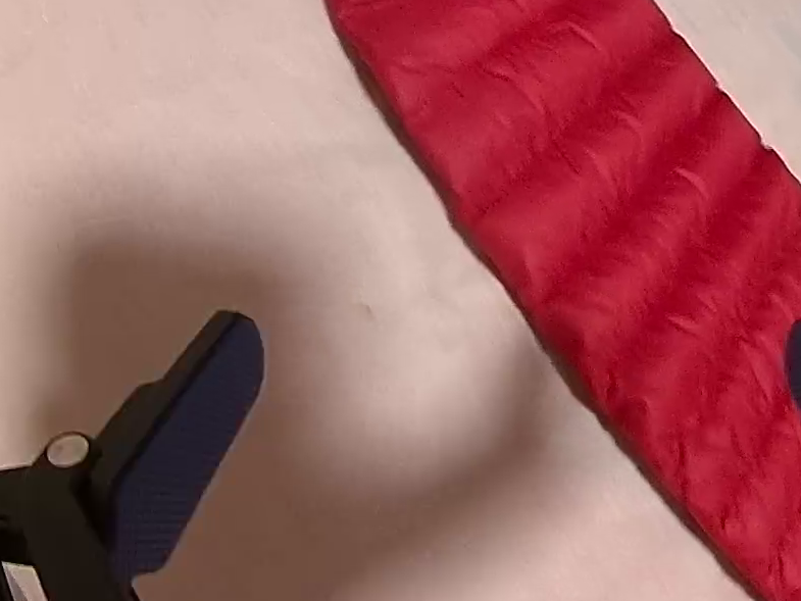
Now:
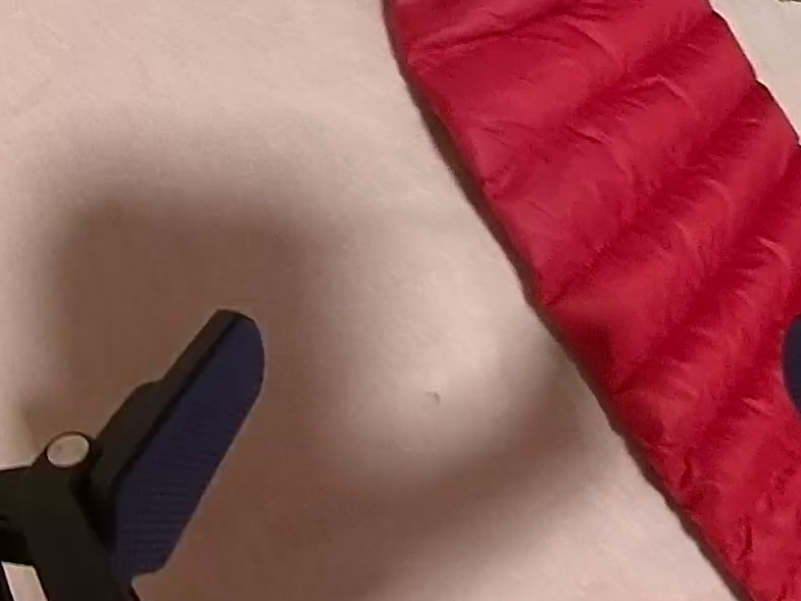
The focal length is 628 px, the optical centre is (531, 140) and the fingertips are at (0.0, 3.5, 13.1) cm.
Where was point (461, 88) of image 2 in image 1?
[388, 39]
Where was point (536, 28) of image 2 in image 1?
out of view
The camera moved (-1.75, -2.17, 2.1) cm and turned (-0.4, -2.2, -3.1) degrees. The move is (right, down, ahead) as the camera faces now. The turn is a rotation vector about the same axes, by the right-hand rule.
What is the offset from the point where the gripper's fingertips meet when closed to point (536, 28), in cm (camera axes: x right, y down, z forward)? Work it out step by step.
Match in image 1: out of view, so can't triangulate
Estimated depth ≈ 18.8 cm
Right of the camera = (x − centre x) × depth ÷ focal length = (536 − 531) × 18.8 ÷ 628 = 0.1 cm
Down from the camera = (y − centre y) × depth ÷ focal length = (28 − 140) × 18.8 ÷ 628 = -3.4 cm
Offset = (right, down, depth) − fingertips = (0.1, -3.4, 18.8) − (0.0, 3.5, 13.1) = (0.1, -6.9, 5.7) cm
Between the fingers? no
